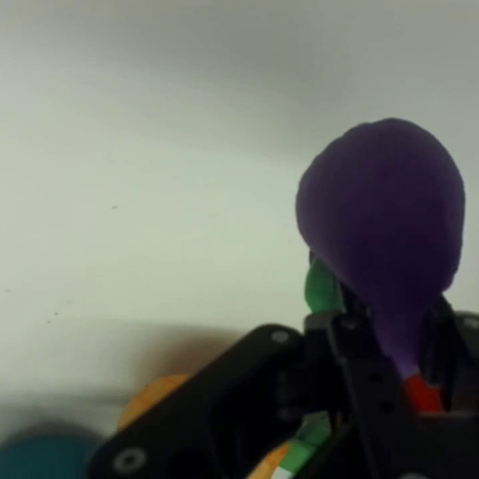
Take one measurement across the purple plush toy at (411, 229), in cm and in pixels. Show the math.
Physical size ~ 4.5 cm
Edge pixels: (340, 281), (464, 191)
Apparent size = sqrt((464 - 340)**2 + (281 - 191)**2) = 153 px
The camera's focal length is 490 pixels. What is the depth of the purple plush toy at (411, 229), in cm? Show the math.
Depth = focal length * physical size / apparent size = 490 * 4.5 / 153 = 14.4 cm
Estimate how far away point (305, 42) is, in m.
0.252
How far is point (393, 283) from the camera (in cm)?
14.1
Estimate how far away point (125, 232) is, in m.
0.284
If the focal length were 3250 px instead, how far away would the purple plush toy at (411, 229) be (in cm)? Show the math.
Depth = focal length * physical size / apparent size = 3250 * 4.5 / 153 = 95.6 cm
